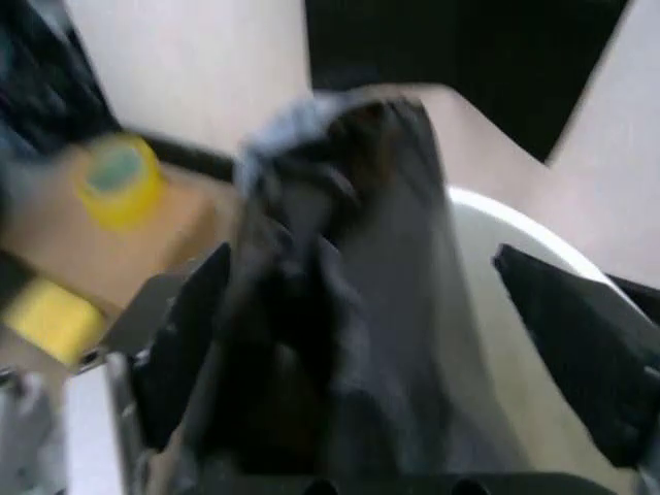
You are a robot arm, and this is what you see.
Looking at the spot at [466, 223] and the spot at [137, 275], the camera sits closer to the spot at [466, 223].
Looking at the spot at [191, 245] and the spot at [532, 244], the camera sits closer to the spot at [532, 244].
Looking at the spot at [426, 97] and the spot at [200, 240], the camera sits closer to the spot at [426, 97].
